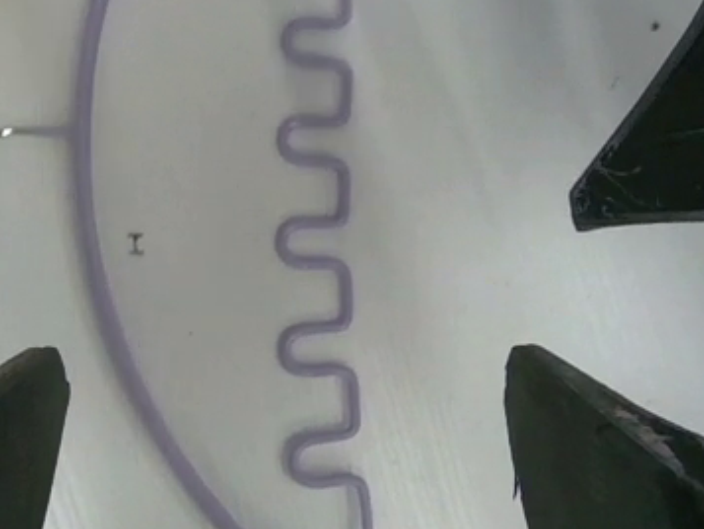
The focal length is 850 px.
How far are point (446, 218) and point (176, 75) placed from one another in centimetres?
14.0

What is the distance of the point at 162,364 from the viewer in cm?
36.1

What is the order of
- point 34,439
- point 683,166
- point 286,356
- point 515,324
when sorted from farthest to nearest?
1. point 515,324
2. point 286,356
3. point 683,166
4. point 34,439

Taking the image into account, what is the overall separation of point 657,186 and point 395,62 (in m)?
0.189

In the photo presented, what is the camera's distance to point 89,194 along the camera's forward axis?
14.18 inches

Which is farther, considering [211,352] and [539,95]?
[539,95]

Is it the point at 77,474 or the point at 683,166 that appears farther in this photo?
the point at 77,474

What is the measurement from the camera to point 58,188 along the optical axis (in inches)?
14.09

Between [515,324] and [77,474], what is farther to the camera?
[515,324]

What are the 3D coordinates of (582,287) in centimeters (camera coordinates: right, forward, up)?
(11.0, 41.8, -1.1)

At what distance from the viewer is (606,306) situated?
0.421 metres

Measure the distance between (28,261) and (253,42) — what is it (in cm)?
14.1

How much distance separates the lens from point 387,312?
39.1cm

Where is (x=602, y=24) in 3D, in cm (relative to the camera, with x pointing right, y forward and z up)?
(12.6, 43.9, 12.2)

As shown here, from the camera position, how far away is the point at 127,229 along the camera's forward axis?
0.364 m

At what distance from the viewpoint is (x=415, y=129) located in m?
0.405

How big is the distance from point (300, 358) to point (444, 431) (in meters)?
0.074

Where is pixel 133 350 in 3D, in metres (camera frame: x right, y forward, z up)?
(-0.094, 0.359, -0.037)

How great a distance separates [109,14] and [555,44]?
0.711 ft

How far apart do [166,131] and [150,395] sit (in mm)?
116

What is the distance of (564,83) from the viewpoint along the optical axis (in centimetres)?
42.9

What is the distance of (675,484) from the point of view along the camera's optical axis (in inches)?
3.43

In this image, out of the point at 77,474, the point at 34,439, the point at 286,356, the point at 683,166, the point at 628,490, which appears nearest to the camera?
the point at 628,490
